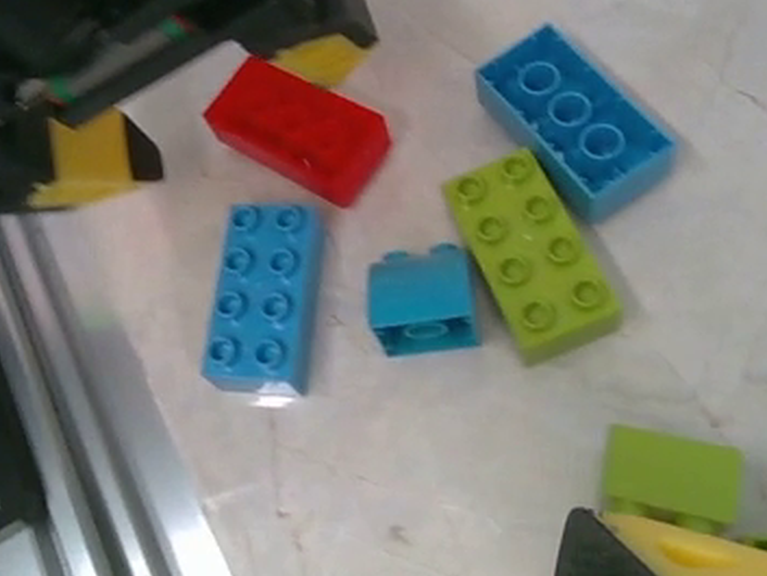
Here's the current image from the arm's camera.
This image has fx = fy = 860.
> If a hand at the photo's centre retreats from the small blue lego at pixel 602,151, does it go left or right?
Left
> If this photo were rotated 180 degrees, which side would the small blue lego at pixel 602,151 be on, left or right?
Left
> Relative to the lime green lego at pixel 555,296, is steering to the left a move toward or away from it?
Away from
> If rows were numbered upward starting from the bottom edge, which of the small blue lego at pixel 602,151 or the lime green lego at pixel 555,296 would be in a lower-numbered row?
The lime green lego
